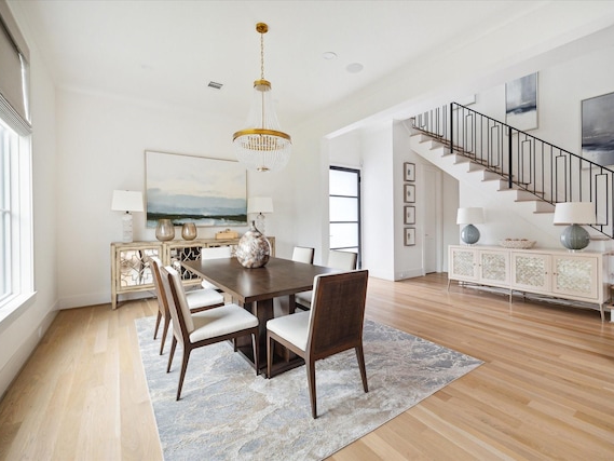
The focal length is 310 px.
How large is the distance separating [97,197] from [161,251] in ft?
3.79

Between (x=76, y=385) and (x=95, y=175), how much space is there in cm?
307

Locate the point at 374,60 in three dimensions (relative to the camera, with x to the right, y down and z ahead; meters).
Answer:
(0.78, -1.93, 3.45)

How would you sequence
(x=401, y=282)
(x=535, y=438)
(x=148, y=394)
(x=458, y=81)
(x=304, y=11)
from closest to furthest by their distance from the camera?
(x=535, y=438) < (x=148, y=394) < (x=304, y=11) < (x=458, y=81) < (x=401, y=282)

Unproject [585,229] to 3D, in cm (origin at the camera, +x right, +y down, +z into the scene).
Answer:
(375, -1, 402)

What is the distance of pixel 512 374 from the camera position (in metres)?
2.27

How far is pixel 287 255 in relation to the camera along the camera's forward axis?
19.4ft

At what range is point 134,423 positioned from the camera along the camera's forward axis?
180 cm

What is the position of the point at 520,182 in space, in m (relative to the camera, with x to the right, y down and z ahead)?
(3.80, -0.84, 5.33)

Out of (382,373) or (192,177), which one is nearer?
(382,373)

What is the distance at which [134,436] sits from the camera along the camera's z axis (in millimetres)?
1691

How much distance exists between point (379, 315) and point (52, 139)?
4541mm

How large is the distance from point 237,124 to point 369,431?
497 centimetres

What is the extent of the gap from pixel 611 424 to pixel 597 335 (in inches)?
69.0

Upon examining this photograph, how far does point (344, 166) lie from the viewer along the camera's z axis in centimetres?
646

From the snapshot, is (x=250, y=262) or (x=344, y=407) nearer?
(x=344, y=407)

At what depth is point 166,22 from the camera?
280 centimetres

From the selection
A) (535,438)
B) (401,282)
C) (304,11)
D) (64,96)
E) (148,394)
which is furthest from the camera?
(401,282)

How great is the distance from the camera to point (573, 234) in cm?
376

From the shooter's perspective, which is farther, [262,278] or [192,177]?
[192,177]

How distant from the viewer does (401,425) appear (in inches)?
68.1

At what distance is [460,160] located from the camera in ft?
17.8

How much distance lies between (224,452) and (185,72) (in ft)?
12.8
